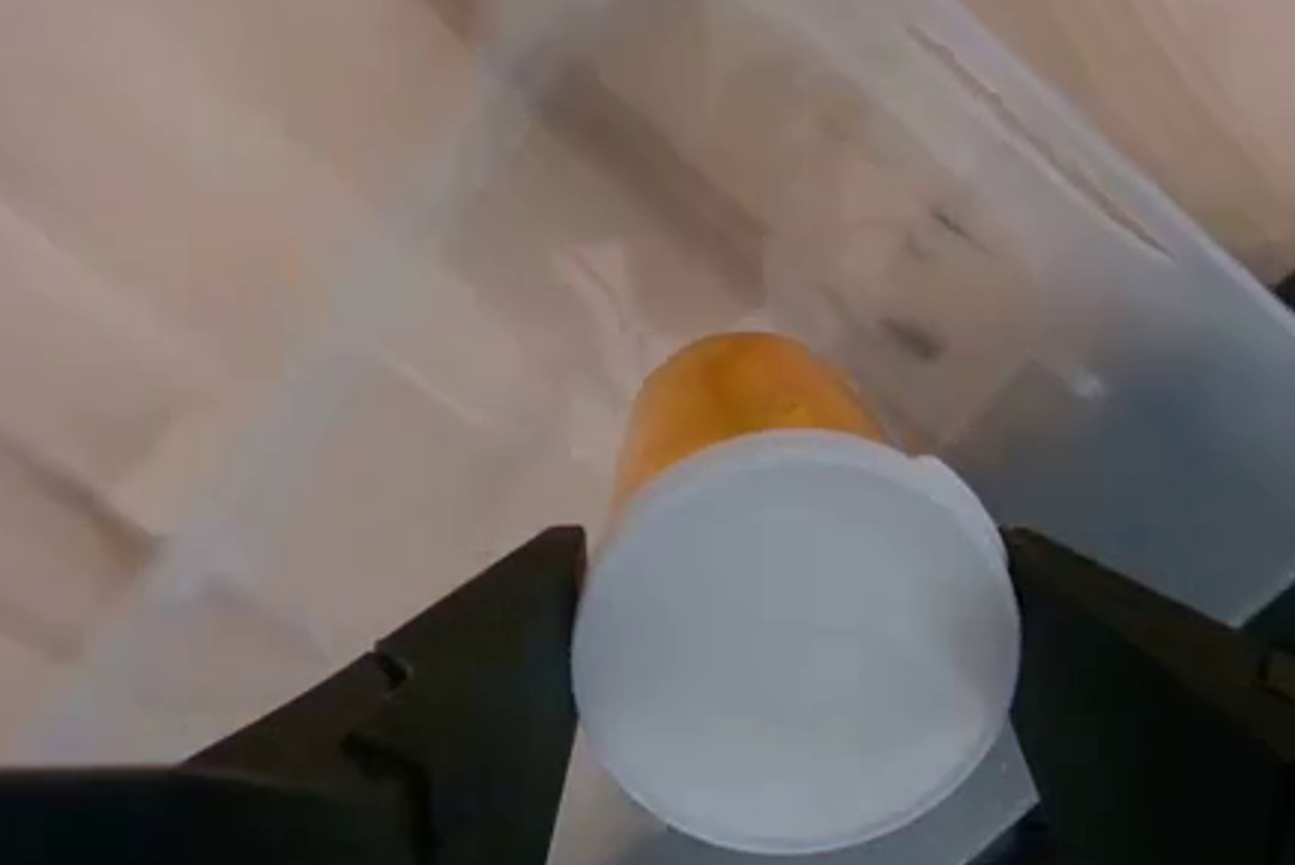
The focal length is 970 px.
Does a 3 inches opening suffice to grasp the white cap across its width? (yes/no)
Yes.
